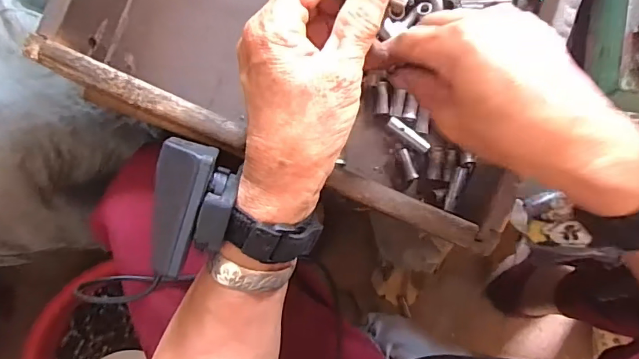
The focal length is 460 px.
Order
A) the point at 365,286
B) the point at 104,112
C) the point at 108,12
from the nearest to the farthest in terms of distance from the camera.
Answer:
the point at 108,12, the point at 104,112, the point at 365,286

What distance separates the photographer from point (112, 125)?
1.334 feet

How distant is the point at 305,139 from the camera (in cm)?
22.9

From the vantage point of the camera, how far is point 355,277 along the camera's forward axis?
774 millimetres

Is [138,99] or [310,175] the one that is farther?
[138,99]

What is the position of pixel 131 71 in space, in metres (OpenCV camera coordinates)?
(-0.147, -0.084, 0.358)

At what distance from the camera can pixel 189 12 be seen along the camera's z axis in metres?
0.365

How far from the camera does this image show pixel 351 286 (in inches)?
30.48

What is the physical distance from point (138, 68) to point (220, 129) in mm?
124

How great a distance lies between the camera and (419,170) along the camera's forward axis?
363 millimetres

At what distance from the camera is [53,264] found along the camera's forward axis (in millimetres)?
862

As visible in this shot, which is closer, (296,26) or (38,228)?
(296,26)

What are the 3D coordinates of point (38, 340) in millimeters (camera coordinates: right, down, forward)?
(-407, 234, 666)

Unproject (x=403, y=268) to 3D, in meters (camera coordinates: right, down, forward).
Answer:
(0.140, 0.150, 0.767)

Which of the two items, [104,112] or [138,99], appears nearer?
[138,99]

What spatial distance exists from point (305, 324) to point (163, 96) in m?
0.193

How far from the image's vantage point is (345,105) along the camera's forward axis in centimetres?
23.6

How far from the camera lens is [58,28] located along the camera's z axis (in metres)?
0.290

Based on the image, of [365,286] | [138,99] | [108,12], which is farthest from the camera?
[365,286]

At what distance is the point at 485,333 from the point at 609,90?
0.557 meters

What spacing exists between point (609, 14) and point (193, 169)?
13.21 inches

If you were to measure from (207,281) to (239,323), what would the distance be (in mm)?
32

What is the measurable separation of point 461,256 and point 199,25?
0.563 metres
